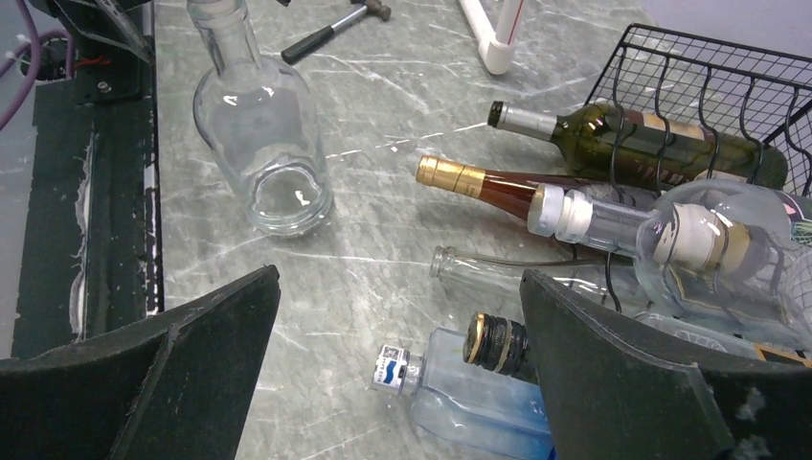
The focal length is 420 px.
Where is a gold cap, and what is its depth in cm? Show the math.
Pixel: (446, 174)
Edge pixels: (418, 167), (482, 184)
Apparent size = sqrt((482 - 418)**2 + (184 - 167)**2) = 66 px
True size ~ 6.2 cm
Distance from the camera = focal length * true size / apparent size = 420 * 6.2 / 66 = 39.5 cm
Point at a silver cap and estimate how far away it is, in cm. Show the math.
Pixel: (545, 211)
Edge pixels: (539, 234), (553, 185)
Apparent size = sqrt((553 - 539)**2 + (234 - 185)**2) = 51 px
True size ~ 3.2 cm
Distance from the camera = focal length * true size / apparent size = 420 * 3.2 / 51 = 26.4 cm
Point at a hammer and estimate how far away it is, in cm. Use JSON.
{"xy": [303, 43], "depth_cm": 53.9}
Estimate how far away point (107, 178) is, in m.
0.437
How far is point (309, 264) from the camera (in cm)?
40.6
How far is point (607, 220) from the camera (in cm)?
25.6
